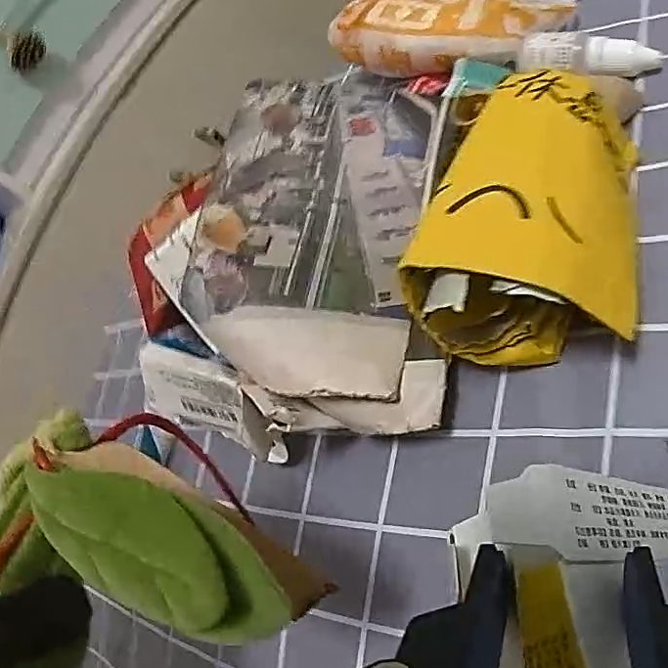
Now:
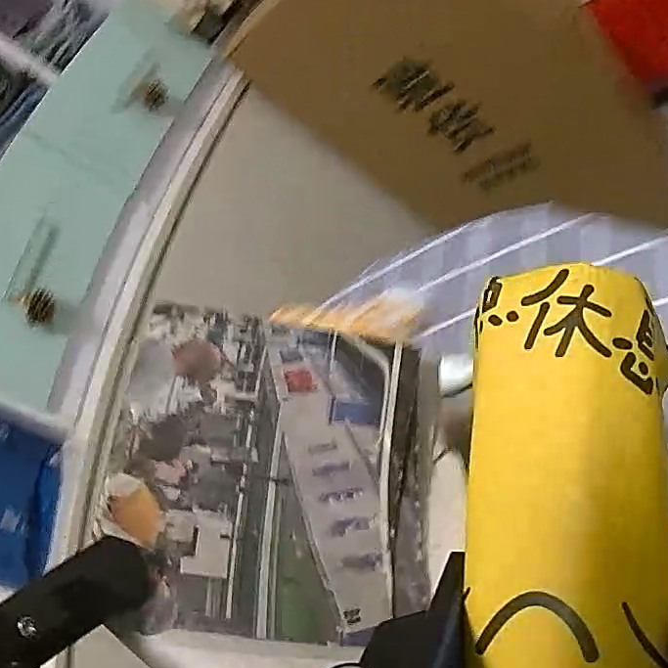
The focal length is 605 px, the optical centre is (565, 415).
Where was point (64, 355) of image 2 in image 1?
[35, 113]
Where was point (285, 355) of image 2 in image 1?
moved
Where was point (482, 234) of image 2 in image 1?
out of view
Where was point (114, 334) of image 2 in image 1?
[101, 93]
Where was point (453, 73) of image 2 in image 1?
out of view
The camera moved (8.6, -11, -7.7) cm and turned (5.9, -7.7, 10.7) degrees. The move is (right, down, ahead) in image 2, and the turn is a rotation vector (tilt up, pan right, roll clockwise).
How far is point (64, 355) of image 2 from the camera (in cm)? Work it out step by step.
In image 1: (35, 113)
Lens distortion: too large to triangulate
Estimated depth ≈ 62.7 cm
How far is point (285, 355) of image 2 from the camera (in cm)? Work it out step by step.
In image 1: it moved, so can't triangulate
Estimated depth ≈ 17.8 cm
